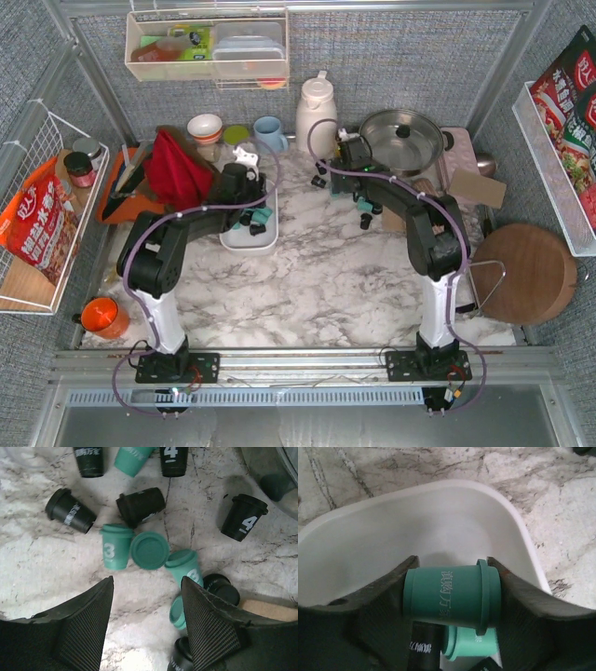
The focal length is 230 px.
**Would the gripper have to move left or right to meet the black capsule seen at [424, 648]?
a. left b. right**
a

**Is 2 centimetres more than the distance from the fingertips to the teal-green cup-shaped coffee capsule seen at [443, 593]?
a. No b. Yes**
a

